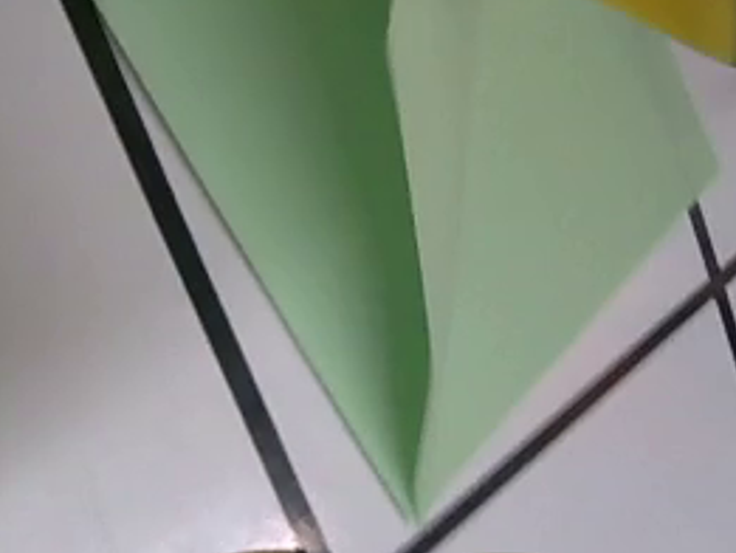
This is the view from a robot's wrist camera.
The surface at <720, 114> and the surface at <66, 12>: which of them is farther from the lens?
surface at <720, 114>
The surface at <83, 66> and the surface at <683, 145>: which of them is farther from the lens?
surface at <683, 145>
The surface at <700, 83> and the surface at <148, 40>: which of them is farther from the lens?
surface at <700, 83>
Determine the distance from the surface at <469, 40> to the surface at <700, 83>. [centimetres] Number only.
6.1
